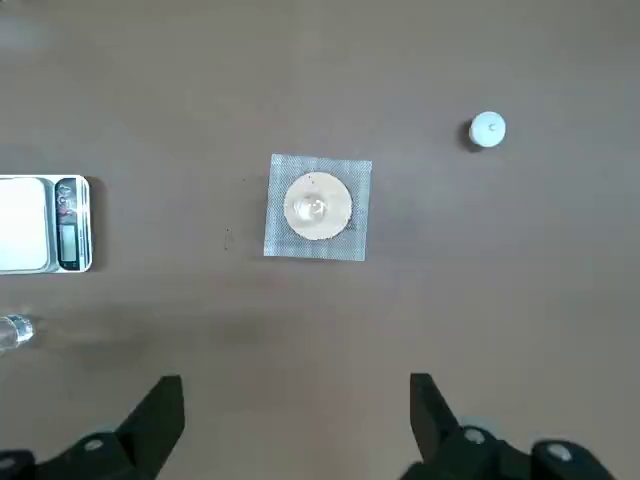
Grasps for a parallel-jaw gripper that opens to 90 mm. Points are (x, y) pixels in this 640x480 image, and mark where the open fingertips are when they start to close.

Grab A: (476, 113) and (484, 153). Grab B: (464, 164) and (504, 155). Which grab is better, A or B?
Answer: A

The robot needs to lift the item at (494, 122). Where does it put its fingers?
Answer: [[470, 112], [490, 153]]

